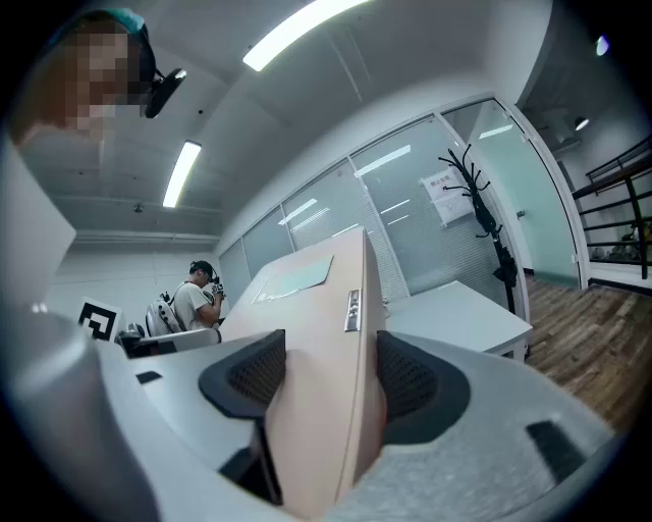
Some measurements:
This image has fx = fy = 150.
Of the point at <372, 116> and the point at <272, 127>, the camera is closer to the point at <372, 116>.
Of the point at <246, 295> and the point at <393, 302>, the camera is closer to the point at <246, 295>.
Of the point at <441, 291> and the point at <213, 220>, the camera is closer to the point at <441, 291>.
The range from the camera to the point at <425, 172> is 3.9 ft.
